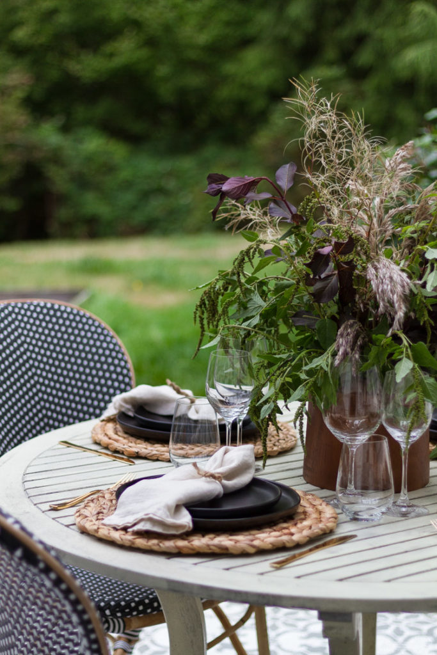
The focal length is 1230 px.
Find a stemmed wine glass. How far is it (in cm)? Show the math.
Location: (404, 430)
Edge pixels: (402, 377), (409, 516)
Apparent size = √((409 - 402)² + (516 - 377)²) = 139 px
Physical size ≈ 21.0 cm
Distance = focal length · physical size / apparent size = 1230 · 21.0 / 139 = 185.8 cm
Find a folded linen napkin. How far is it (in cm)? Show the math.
Location: (182, 491)
Edge pixels: (105, 524), (253, 457)
Apparent size = √((253 - 105)² + (524 - 457)²) = 162 px
Physical size ≈ 24.2 cm
Distance = focal length · physical size / apparent size = 1230 · 24.2 / 162 = 183.7 cm
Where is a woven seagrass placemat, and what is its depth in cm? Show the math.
Location: (212, 542)
Edge pixels: (77, 524), (332, 528)
Apparent size = √((332 - 77)² + (528 - 524)²) = 255 px
Physical size ≈ 37.1 cm
Distance = focal length · physical size / apparent size = 1230 · 37.1 / 255 = 179.0 cm
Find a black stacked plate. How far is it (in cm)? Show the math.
Location: (241, 506)
Edge pixels: (116, 497), (299, 504)
Apparent size = √((299 - 116)² + (504 - 497)²) = 183 px
Physical size ≈ 27.0 cm
Distance = focal length · physical size / apparent size = 1230 · 27.0 / 183 = 181.5 cm
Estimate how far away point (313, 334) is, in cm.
197.0
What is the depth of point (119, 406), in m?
2.318
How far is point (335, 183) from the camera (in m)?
2.012
